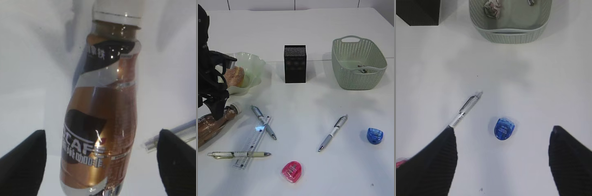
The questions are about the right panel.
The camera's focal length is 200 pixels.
Q: With the gripper opened to 6 cm, will the blue sharpener at (504, 129) fit between the fingers?
A: Yes.
Q: How far is the blue sharpener at (504, 129) from me, looking through this camera, in centimetres?
A: 40.0 cm.
